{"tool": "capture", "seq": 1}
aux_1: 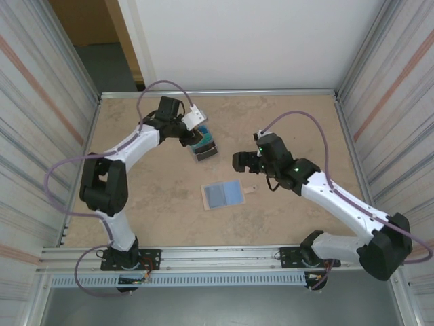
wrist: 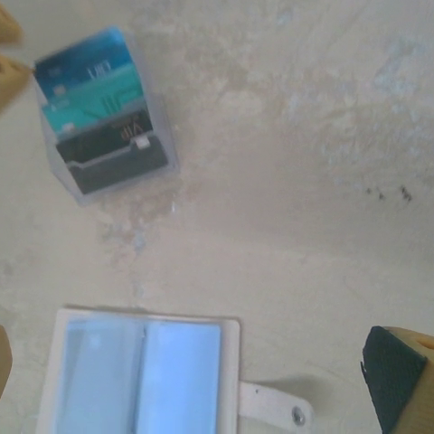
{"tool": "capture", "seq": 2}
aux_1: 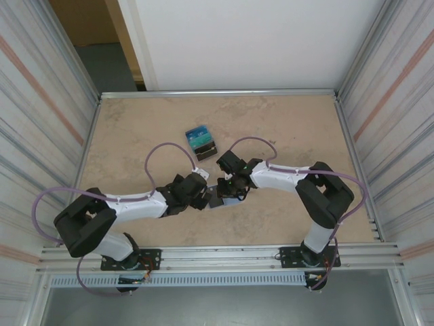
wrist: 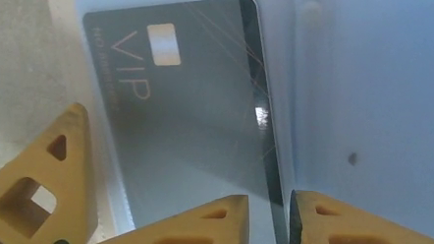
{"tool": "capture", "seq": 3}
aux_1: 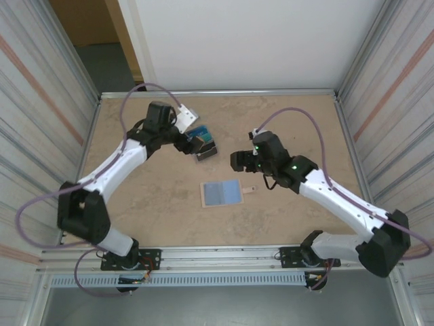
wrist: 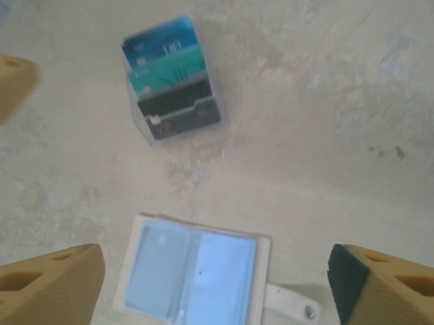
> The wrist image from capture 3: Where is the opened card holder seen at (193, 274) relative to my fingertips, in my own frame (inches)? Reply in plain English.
1.0 inches to the left, 6.3 inches down and 5.0 inches forward from the fingertips.
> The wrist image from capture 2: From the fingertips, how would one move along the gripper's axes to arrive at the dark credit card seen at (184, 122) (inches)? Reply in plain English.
Should be 1.0 inches to the left, 0.4 inches up and 0.8 inches forward.
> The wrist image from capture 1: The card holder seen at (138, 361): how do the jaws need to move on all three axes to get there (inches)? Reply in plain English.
1.6 inches to the left, 6.2 inches down and 5.0 inches forward, gripper frame.
